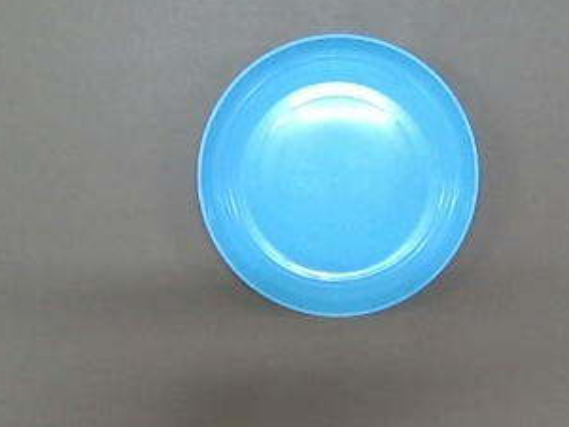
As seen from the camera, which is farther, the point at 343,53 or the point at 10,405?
the point at 10,405

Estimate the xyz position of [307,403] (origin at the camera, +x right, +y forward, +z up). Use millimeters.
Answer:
(18, 560, -148)

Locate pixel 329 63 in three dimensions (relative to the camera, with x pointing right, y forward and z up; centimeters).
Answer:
(3.2, 52.3, 10.5)

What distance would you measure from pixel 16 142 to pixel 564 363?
17.55 inches

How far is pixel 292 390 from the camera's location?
0.559 meters

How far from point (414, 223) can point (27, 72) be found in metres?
0.299

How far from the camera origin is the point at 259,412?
1.841ft

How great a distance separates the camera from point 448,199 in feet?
1.737

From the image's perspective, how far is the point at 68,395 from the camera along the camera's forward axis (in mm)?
562

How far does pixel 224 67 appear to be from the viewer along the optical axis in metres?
0.537

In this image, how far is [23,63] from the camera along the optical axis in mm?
538

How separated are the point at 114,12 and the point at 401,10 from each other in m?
0.204

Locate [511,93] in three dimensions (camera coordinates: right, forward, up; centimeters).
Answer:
(16.6, 53.7, 8.7)

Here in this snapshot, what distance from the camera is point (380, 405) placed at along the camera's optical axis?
1.836 ft

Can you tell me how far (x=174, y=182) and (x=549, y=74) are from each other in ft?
0.934

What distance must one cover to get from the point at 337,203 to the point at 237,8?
0.155 m

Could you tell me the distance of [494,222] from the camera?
1.791 feet

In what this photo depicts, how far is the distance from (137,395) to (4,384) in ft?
0.333

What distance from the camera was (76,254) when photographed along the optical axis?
21.70 inches
